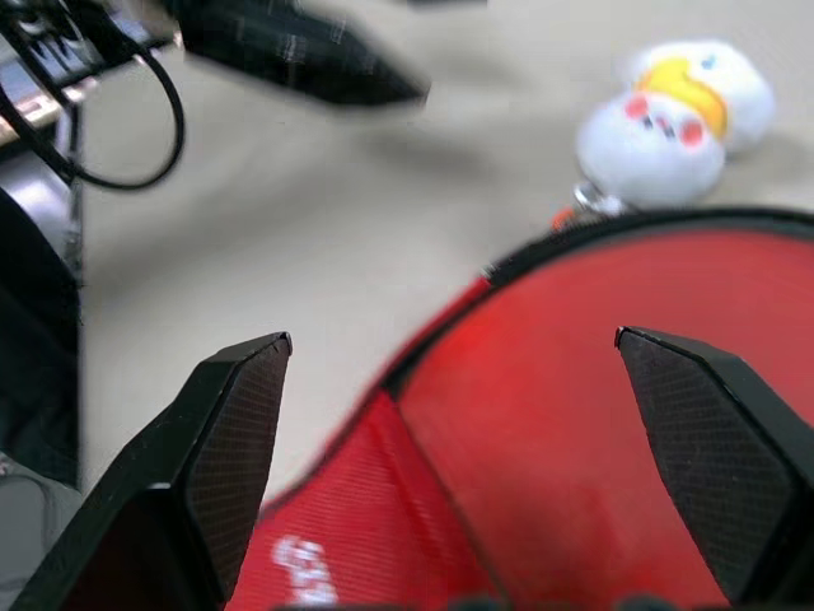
[request] What would a ruler say the small white plush toy is, lengthwise?
a: 16.8 centimetres
b: 35.4 centimetres
c: 74.5 centimetres
d: 8.0 centimetres
[reply] d: 8.0 centimetres
[request] distance from camera to the small white plush toy?
a: 11.1 centimetres
b: 19.0 centimetres
c: 6.5 centimetres
[reply] b: 19.0 centimetres
[request] Width across the small white plush toy, please.
a: 5.0 centimetres
b: 3.1 centimetres
[reply] a: 5.0 centimetres
